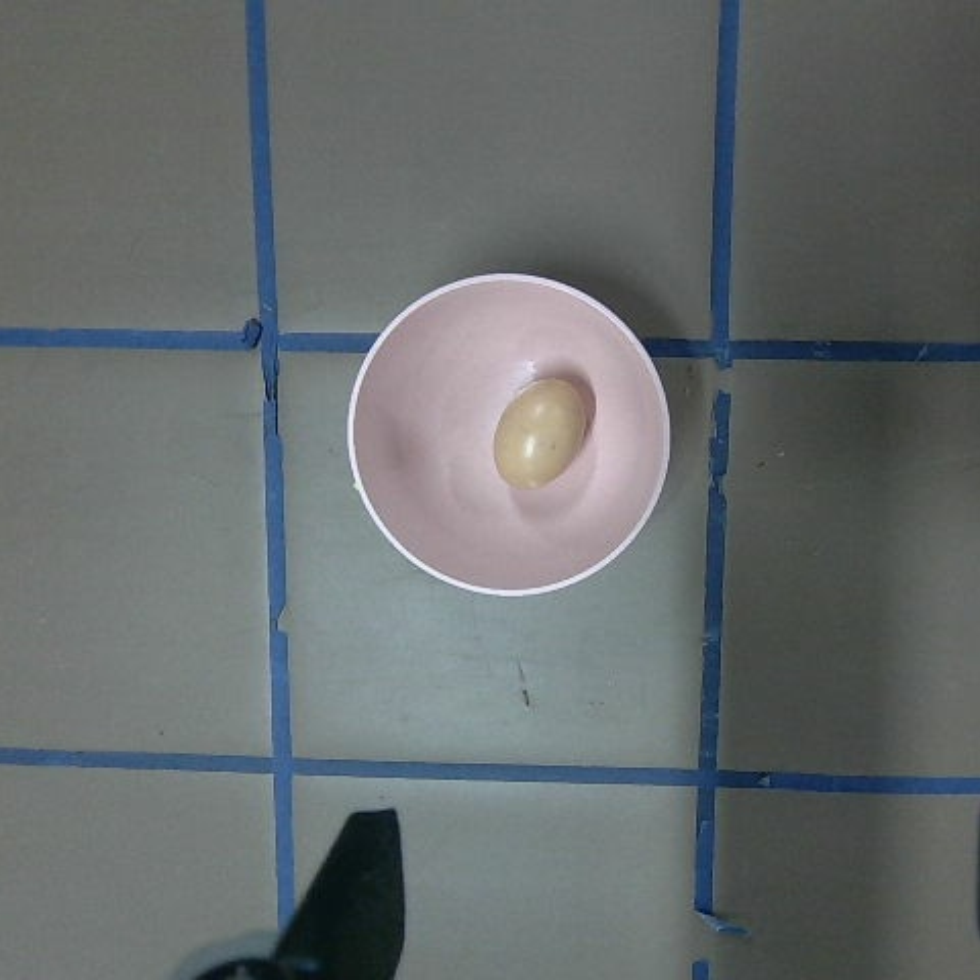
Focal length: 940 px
forward gripper travel left to the egg: 31.5 centimeters.
TCP advance needed to reach the bowl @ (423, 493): 32.4 centimeters.
required lateral move for the bowl: Left.
the egg lateral side relative to the gripper: Left.
